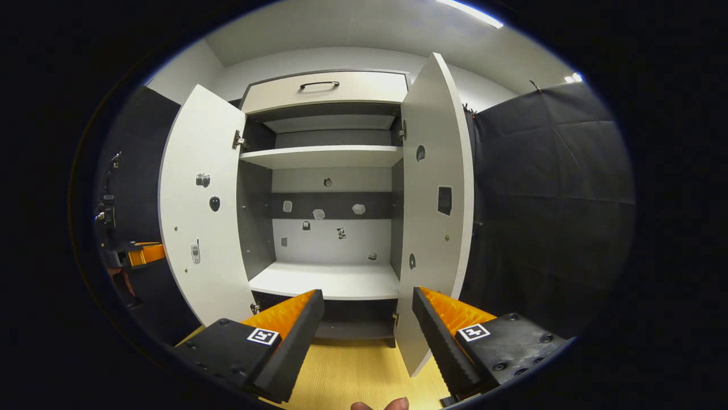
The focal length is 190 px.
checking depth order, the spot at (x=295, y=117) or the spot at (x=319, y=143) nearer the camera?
The spot at (x=295, y=117).
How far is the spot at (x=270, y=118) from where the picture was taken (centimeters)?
Roughly 43.5cm.
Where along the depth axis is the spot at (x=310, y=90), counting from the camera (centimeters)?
Roughly 36.5cm.
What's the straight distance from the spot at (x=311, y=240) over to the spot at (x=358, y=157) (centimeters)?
Roughly 39.9cm.
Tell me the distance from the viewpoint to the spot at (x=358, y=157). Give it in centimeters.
Roughly 49.5cm.
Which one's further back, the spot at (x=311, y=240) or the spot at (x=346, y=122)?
The spot at (x=311, y=240).
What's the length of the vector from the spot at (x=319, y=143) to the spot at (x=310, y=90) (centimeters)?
Roughly 27.8cm.
